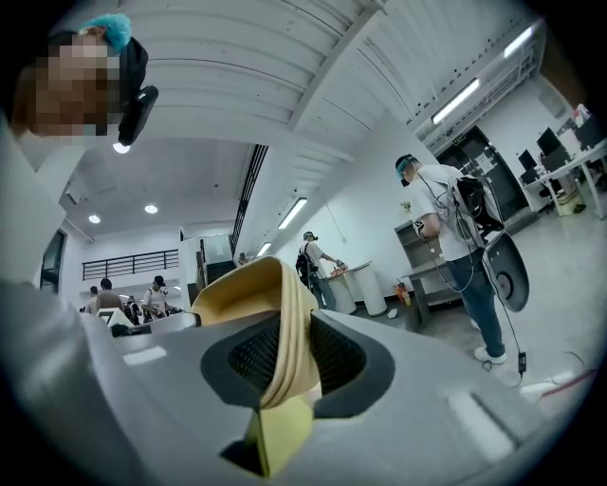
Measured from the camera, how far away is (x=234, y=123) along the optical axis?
1.069 metres

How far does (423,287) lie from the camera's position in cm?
146.2

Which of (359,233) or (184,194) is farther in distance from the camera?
(184,194)

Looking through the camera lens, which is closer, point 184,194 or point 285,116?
point 285,116

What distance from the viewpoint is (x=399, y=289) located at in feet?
5.492

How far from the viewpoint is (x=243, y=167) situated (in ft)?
17.443

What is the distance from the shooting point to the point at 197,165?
429.6 cm

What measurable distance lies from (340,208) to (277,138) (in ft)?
5.401

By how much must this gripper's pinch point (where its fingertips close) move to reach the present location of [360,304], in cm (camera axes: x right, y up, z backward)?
(112.5, -111.9, -222.8)

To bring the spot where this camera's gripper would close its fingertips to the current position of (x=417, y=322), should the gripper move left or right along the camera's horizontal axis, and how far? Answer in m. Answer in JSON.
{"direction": "right", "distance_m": 1.322}

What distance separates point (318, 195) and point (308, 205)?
40.6 centimetres

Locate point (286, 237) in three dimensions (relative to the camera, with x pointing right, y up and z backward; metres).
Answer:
(-0.381, 0.061, -4.323)

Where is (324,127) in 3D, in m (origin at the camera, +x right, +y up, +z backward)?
(0.350, 1.534, -1.636)

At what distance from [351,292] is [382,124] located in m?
2.869

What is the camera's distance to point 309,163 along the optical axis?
2257 mm

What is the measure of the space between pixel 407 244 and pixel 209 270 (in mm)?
5926

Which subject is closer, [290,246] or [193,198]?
[290,246]

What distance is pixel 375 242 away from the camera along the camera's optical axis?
2057 millimetres

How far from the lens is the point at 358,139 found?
6.373 ft

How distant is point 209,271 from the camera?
15.712 ft

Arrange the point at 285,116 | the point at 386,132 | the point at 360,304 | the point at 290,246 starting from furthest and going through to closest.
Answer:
the point at 290,246
the point at 360,304
the point at 386,132
the point at 285,116

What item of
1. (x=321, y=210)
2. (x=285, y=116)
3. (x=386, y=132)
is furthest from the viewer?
(x=321, y=210)

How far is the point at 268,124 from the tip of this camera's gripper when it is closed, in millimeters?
1755

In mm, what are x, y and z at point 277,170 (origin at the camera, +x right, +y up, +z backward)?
(-316, 1004, -1925)

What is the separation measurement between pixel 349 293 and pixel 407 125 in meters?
3.190

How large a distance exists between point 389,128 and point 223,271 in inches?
232.45

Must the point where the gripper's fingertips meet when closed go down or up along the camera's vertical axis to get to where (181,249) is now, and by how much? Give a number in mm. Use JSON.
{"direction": "down", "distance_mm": 113}
